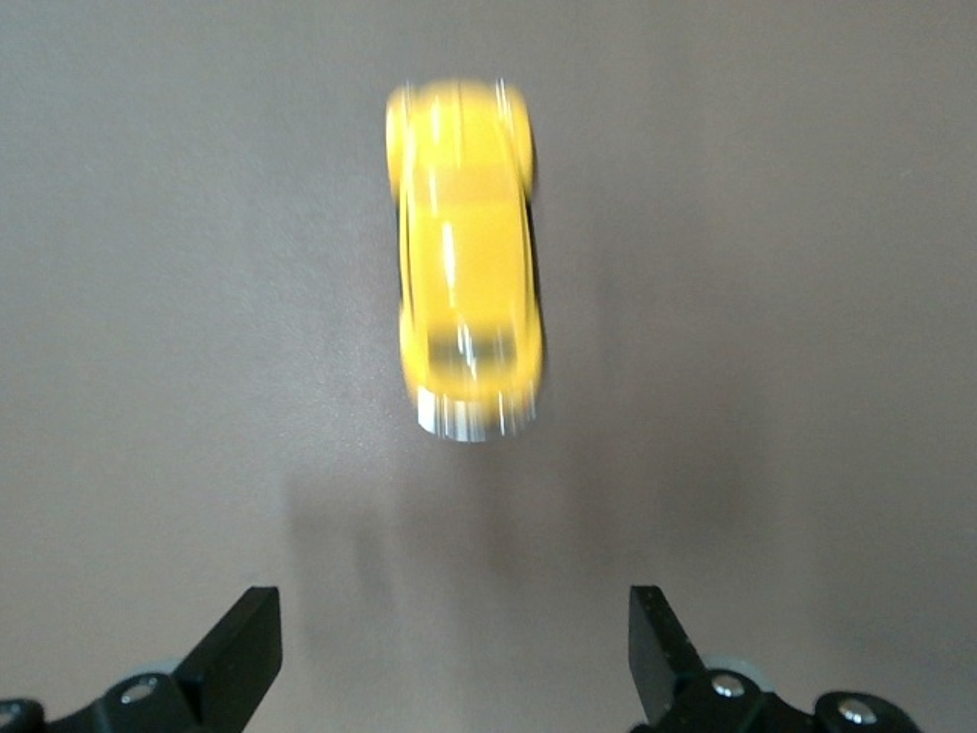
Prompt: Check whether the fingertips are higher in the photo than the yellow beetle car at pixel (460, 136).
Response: No.

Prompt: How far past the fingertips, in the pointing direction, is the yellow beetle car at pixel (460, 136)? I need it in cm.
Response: Approx. 2.4cm.

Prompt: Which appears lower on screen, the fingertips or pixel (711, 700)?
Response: Pixel (711, 700).

